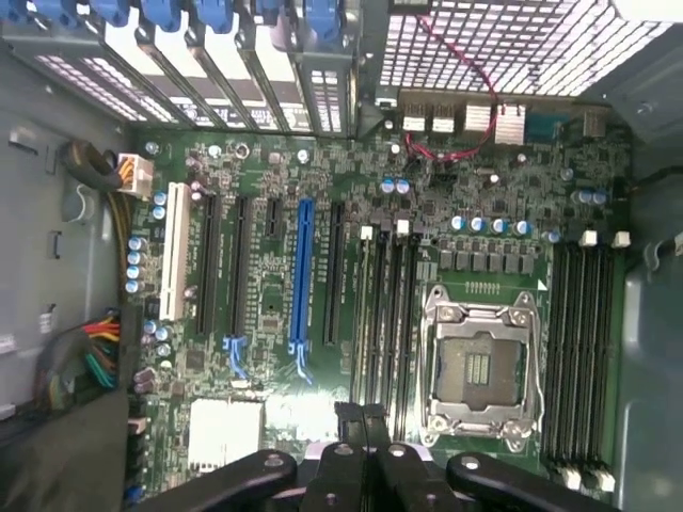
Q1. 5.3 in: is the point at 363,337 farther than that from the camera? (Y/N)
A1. Y

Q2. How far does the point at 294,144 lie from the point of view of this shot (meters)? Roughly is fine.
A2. 0.27 m, roughly.

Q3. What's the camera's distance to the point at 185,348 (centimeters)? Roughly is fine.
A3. That's 27 cm.

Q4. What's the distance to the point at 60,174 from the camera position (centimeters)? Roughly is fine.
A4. Around 22 cm.

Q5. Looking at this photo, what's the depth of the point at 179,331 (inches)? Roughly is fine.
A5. 11 in from the camera.

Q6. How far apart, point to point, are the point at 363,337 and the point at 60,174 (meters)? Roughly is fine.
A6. They're about 0.19 m apart.

